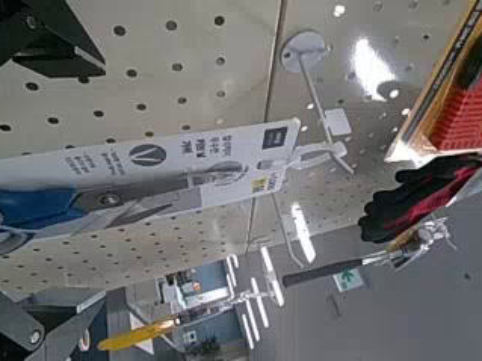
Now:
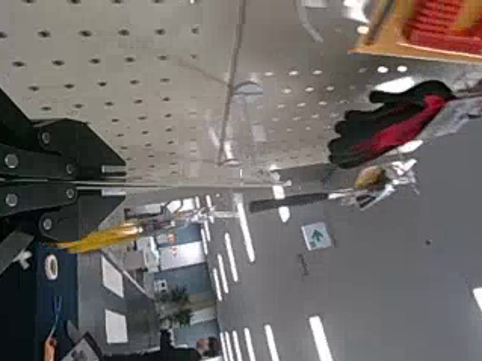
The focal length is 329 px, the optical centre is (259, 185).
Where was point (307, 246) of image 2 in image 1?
[338, 288]
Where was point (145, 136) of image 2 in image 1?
[177, 231]
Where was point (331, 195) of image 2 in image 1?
[365, 261]
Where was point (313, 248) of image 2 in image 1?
[344, 289]
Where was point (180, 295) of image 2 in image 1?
[211, 346]
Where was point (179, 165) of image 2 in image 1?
[209, 249]
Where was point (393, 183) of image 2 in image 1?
[428, 243]
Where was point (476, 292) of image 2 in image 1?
out of view
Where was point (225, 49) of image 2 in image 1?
hidden
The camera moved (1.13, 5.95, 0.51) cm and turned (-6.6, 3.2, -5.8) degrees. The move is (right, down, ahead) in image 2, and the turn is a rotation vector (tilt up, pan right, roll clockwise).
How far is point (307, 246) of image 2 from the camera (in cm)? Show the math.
Match in image 1: (338, 288)
Lens distortion: small
Without the rotation = (338, 288) rotated by (6.6, -3.2, 5.8) degrees = (308, 253)
Parallax in y = 253 − 246 = 7 px, too small to triangulate
Depth by eye ≈ 310.2 cm
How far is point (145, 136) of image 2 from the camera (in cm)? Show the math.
Match in image 1: (177, 231)
Lens distortion: small
Without the rotation = (177, 231) rotated by (6.6, -3.2, 5.8) degrees = (156, 184)
Parallax in y = 184 − 136 = 48 px
Pixels from centre = 184 − 185 = -1 px
Depth = (focal length × move down − pixels from centre × move ahead) ÷ parallax = (329 × 5.95 − (-1) × 0.51) ÷ 48 = (1957.55 − (-0.51)) ÷ 48 = 1958.06 ÷ 48 = 40.8 cm
